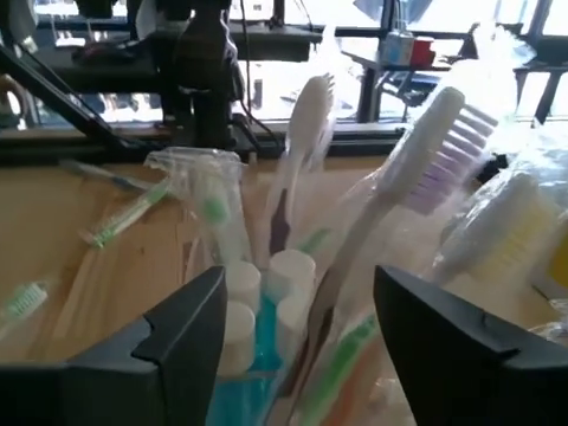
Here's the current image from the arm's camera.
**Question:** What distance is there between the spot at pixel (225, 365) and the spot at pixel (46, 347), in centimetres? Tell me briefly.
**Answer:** The distance separating the spot at pixel (225, 365) and the spot at pixel (46, 347) is roughly 18cm.

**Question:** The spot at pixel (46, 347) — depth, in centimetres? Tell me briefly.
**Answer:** The spot at pixel (46, 347) has a depth from the camera of 25cm.

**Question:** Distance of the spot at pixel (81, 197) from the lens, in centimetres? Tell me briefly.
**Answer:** The spot at pixel (81, 197) lies at roughly 44cm from the camera.

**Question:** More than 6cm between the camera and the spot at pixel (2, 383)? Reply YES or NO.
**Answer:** NO

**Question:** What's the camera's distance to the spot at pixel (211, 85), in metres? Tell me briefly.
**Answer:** From the viewpoint of this photo, the spot at pixel (211, 85) is 0.51m away.

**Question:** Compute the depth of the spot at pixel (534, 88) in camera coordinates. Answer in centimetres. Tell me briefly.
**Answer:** From the lens, the spot at pixel (534, 88) is about 310cm away.

